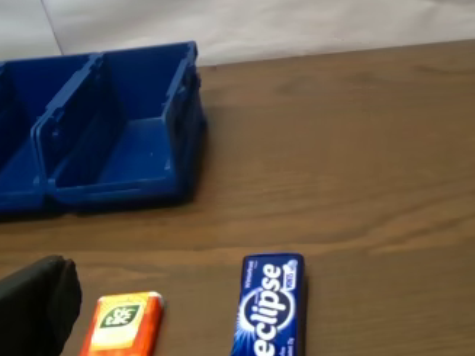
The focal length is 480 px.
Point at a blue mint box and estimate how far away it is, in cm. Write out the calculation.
Pixel: (272, 301)
Endpoints: (237, 310), (304, 311)
Span in pixels = √((304 − 237)² + (311 − 310)²) = 67 px
Actual span ≈ 3.7 cm
Distance = focal length × actual span ÷ span in pixels = 480 × 3.7 ÷ 67 = 26.5 cm
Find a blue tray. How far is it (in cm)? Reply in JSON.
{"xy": [0, 137], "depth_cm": 44.9}
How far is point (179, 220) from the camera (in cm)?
37.1
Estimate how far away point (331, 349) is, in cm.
26.6
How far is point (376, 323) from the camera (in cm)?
27.8
